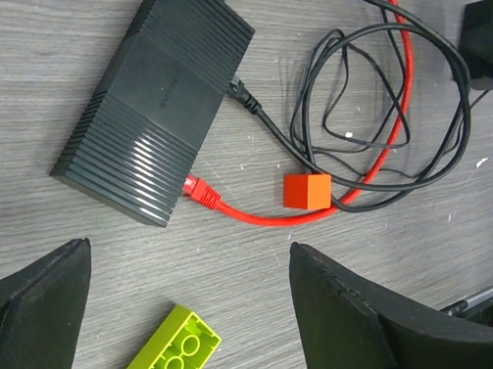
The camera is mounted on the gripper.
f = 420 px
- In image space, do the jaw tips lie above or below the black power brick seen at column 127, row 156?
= Below
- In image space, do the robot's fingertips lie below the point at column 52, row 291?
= No
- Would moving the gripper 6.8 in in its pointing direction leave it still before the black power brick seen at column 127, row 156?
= No
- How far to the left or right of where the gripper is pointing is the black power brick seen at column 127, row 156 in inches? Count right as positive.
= -1.3
